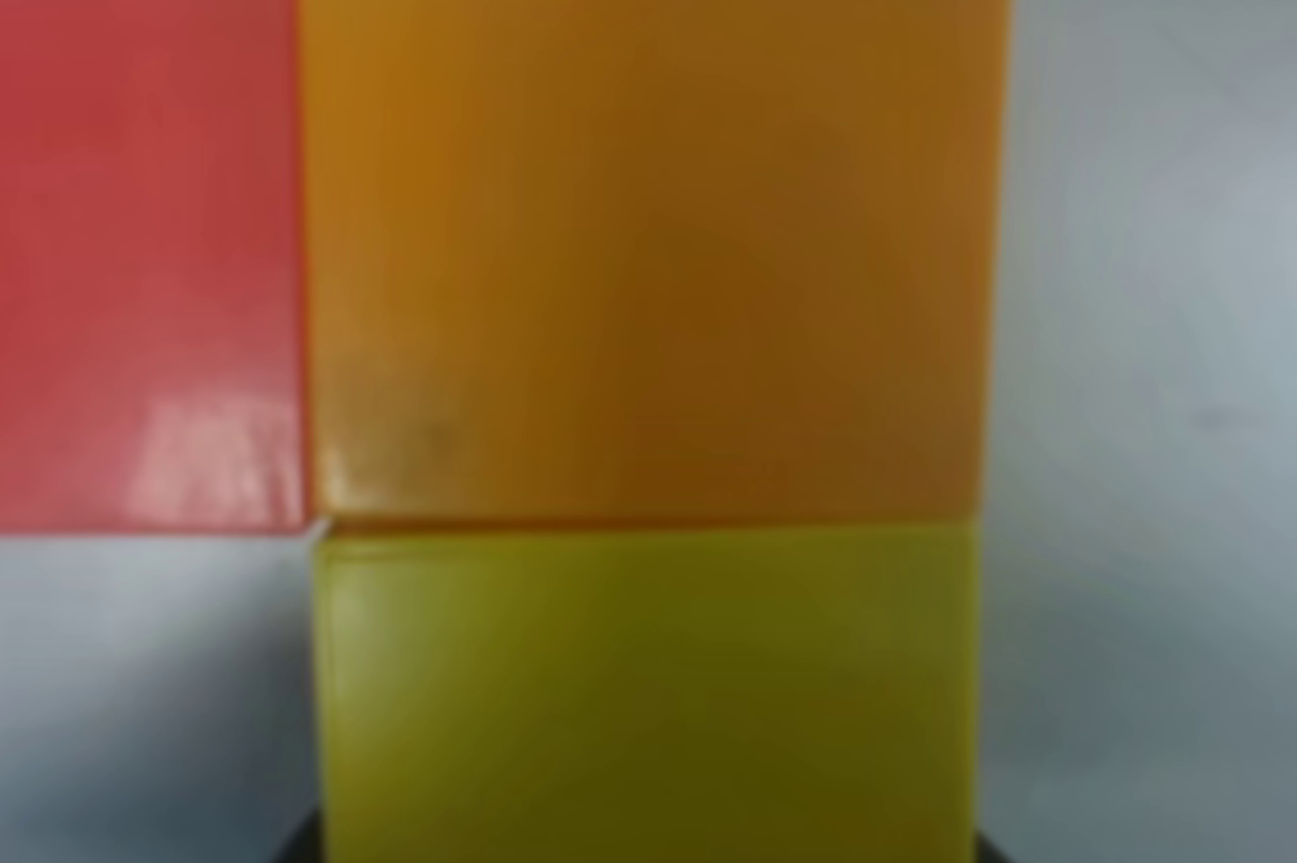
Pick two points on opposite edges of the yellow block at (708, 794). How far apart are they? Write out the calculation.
Real size ≈ 4.1 cm
Edge pixels: (324, 794), (970, 794)
Size in pixels = 970 − 324 = 646 px
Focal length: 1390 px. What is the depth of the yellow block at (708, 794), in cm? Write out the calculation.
Depth = focal length × real size ÷ size in pixels = 1390 × 4.1 ÷ 646 = 8.8 cm
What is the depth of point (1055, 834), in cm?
12.2
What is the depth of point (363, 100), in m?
0.084
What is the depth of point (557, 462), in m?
0.086
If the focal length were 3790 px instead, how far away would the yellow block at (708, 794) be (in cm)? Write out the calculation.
Depth = focal length × real size ÷ size in pixels = 3790 × 4.1 ÷ 646 = 24.1 cm
